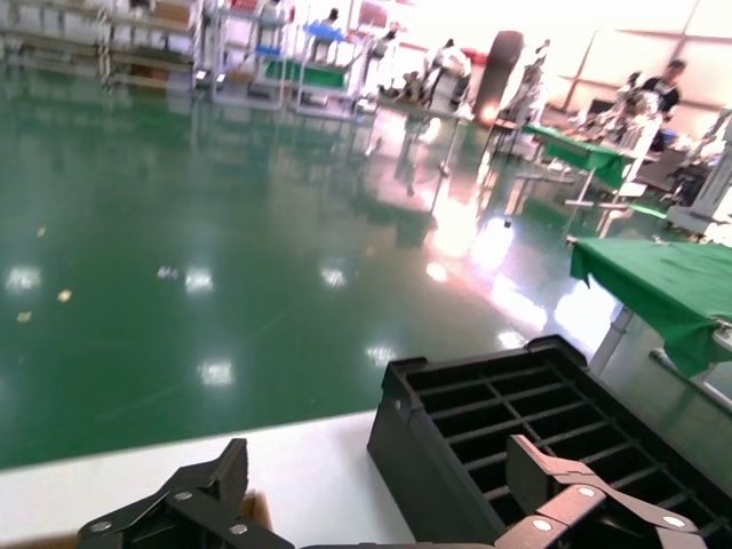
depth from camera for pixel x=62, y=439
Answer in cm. 142.2 cm.
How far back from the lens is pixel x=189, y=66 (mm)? 5407 mm.
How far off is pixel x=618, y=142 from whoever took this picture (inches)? 203.9 in.
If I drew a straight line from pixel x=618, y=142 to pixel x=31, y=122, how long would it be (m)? 5.991 m.
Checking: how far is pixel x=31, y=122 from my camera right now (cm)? 382.8 cm.
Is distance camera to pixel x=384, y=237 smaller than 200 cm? No.
